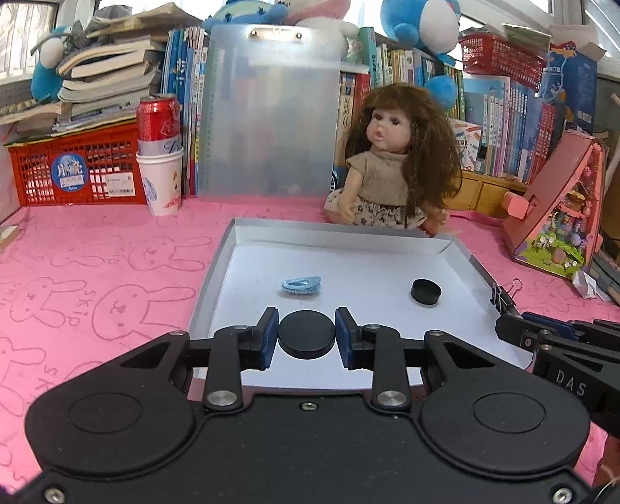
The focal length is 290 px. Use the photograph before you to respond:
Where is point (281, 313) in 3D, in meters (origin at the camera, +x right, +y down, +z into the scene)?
(-0.026, 0.063, 0.259)

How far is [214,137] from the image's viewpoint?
1.443 ft

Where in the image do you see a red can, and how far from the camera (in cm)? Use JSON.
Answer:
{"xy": [158, 121], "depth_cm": 33.1}

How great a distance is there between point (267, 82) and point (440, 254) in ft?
1.242

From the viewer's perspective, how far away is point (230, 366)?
7.3cm

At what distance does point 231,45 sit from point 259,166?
21.9cm

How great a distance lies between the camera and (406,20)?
0.401 metres

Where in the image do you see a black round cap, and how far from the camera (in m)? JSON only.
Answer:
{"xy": [425, 291], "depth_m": 0.289}

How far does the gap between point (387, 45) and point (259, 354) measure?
0.567 meters

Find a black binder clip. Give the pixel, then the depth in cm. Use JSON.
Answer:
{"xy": [504, 301], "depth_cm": 25.3}

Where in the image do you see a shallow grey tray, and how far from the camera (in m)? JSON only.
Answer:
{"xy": [211, 271], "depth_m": 0.253}

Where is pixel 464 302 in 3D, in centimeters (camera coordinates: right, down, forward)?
(17.9, 6.6, 29.4)

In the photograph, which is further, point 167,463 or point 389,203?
point 389,203

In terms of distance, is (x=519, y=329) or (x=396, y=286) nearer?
(x=519, y=329)

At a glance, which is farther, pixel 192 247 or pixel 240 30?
pixel 240 30

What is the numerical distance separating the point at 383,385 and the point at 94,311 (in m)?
0.278

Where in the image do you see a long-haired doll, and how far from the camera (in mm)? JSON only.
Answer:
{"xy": [391, 167], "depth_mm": 402}

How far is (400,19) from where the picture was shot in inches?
15.94

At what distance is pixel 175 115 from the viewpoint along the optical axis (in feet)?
1.136

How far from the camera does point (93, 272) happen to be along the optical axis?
0.883 ft

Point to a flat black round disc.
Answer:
(307, 336)

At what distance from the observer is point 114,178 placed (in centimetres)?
41.7

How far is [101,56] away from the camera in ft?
0.989
